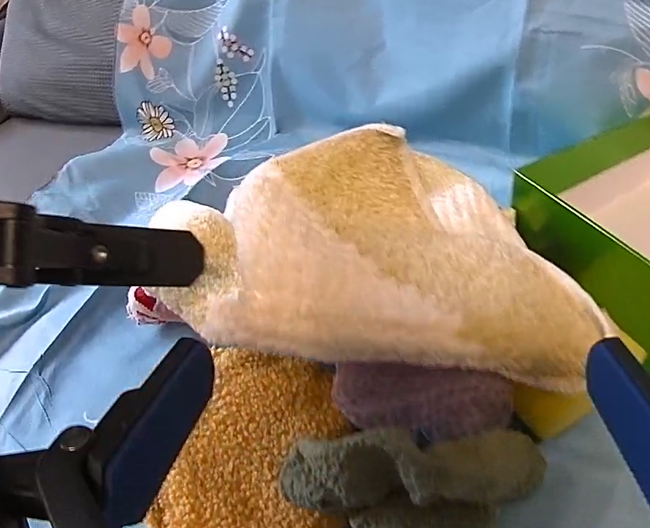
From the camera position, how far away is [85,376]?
0.26 metres

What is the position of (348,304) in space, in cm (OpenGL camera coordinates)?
(0.7, -1.2, -13.2)

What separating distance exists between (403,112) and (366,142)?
0.24 meters

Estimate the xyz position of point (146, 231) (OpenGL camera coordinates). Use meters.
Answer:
(-0.057, 0.009, -0.134)

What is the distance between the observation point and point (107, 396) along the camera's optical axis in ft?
0.83

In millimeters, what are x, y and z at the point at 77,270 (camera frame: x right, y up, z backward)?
(-69, -4, -111)

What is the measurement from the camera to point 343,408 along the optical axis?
16.3cm

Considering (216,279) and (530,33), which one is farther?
(530,33)

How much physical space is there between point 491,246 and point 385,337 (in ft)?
0.18

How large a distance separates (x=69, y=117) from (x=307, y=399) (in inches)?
25.47

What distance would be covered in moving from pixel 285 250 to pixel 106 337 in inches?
8.37

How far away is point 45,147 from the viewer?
592 mm

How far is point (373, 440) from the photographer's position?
0.414ft

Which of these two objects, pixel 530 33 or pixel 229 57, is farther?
pixel 229 57

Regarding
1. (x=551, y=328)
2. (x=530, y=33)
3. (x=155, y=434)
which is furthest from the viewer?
(x=530, y=33)

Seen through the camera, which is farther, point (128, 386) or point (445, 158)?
point (445, 158)

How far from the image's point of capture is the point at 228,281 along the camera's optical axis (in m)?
0.15

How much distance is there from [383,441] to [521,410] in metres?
0.06

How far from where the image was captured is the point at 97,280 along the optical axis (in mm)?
120

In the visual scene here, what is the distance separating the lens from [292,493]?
0.15 metres

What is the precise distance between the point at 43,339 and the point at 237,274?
0.24 metres

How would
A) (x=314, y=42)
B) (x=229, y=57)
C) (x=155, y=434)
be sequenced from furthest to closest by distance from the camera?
(x=229, y=57) → (x=314, y=42) → (x=155, y=434)

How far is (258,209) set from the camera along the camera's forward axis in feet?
0.51
